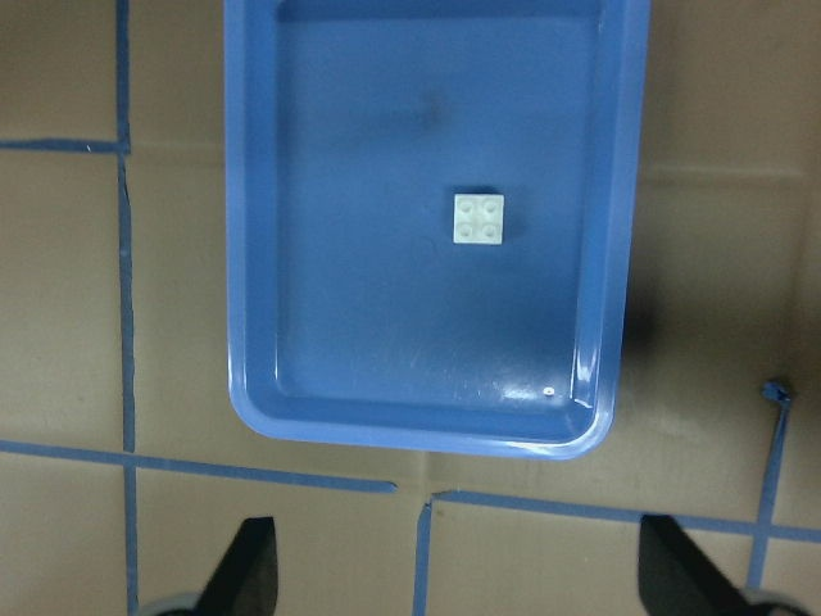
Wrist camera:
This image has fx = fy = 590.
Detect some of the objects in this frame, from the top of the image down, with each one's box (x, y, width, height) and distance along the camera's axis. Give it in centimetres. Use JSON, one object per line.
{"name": "blue plastic tray", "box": [224, 0, 425, 458], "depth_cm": 41.4}
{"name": "white toy brick", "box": [453, 194, 51, 51], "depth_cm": 39.3}

